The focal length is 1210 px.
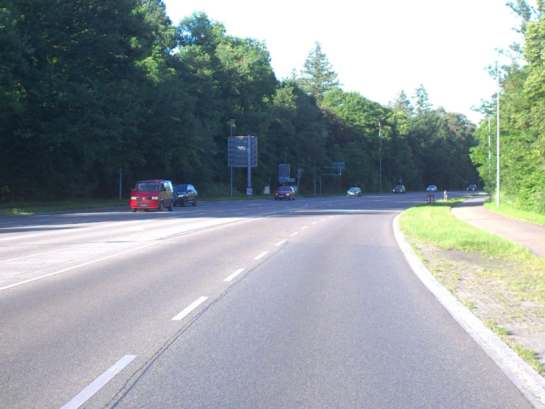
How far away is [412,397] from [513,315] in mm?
6766

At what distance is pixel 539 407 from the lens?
920cm

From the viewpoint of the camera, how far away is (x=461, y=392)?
954cm

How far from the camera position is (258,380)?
33.2 ft

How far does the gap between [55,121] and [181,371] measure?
68791mm

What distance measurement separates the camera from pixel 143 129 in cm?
7835

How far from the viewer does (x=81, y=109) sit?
7953cm

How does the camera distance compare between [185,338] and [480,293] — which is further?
[480,293]

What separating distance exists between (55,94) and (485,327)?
64038 mm

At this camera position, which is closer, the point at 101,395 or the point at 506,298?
the point at 101,395

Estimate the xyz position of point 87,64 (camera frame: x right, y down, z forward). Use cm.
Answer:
(-1204, -904, 7853)

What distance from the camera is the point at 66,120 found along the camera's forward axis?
75677 millimetres

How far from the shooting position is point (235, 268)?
23.4 meters

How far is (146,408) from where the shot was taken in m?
8.68

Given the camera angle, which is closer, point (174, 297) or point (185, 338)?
point (185, 338)

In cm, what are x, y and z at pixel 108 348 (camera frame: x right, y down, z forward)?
(-159, 139, 1172)

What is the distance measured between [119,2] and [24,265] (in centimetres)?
5713

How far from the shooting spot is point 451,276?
73.8ft

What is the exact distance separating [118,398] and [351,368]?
2.58 metres

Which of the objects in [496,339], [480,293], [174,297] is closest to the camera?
[496,339]

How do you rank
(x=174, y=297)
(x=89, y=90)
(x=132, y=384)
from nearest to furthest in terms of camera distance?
(x=132, y=384)
(x=174, y=297)
(x=89, y=90)

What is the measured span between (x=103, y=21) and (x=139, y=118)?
7004mm

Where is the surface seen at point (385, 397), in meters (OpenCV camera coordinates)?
(0.86, 1.47, 9.31)
